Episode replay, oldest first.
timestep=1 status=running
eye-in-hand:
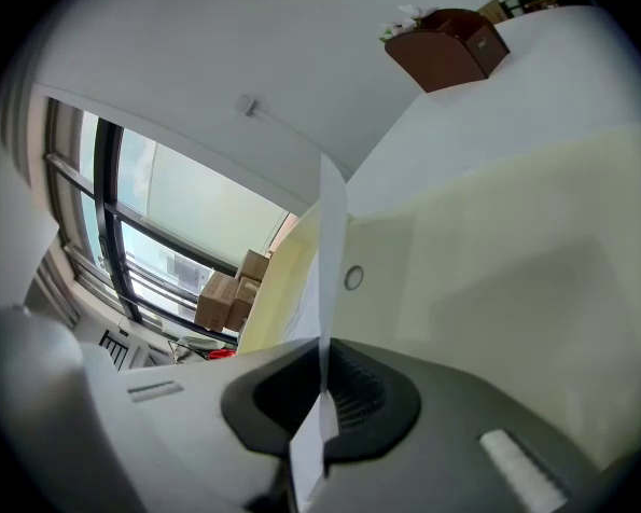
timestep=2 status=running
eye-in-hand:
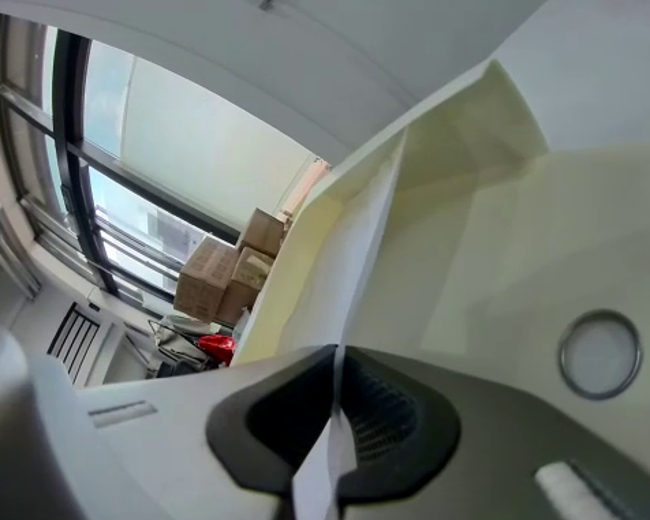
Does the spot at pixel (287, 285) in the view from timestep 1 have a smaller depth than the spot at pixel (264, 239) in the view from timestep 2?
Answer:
yes
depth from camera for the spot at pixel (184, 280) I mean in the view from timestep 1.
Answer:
158.1 cm
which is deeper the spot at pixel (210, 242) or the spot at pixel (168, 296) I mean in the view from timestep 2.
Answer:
the spot at pixel (168, 296)
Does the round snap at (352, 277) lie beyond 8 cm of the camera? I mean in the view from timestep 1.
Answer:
yes
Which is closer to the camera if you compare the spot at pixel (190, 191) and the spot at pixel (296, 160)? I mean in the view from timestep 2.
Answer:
the spot at pixel (296, 160)
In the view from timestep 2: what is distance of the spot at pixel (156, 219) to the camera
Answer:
140.4 cm
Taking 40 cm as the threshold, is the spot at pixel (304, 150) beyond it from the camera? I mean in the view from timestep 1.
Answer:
yes
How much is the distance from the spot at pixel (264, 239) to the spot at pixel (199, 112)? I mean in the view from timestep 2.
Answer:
79.9 cm
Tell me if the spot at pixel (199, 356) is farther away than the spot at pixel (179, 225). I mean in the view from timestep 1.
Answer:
yes
